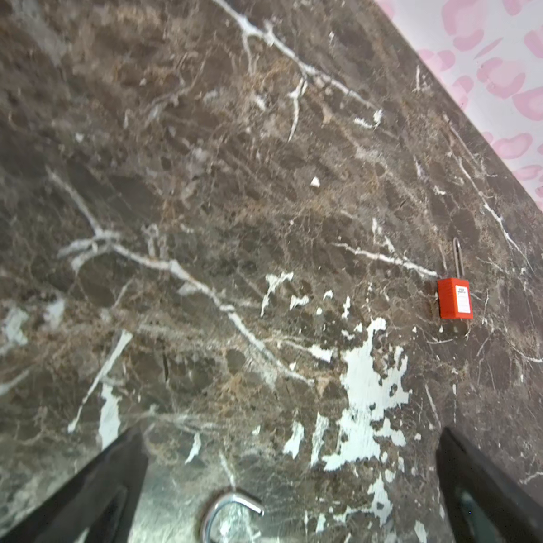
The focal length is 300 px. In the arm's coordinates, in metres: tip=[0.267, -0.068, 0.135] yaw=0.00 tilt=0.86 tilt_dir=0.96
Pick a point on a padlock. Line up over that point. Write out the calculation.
Padlock: pixel (454, 289)
Going straight down, the gripper lands at: (173, 391)
Error right in the picture ≈ 0.312 m
Error up in the picture ≈ 0.085 m
Picture right, in the arm's axes = (cos(yaw), sin(yaw)) = (cos(0.00), sin(0.00)) = (1.000, 0.000)
Picture up, in the arm's axes = (-sin(yaw), cos(yaw)) = (0.000, 1.000)
Move = error right × picture right + error up × picture up = 0.312 × (1.000, 0.000) + 0.085 × (0.000, 1.000) = (0.312, 0.085) m
Goal = tip + move = (0.267, -0.068) + (0.312, 0.085) = (0.579, 0.017) m
Length of the move = √(0.312² + 0.085²) = 0.323 m
Lined up before the move (within 0.02 m)? 0.323 ≥ 0.02, so no
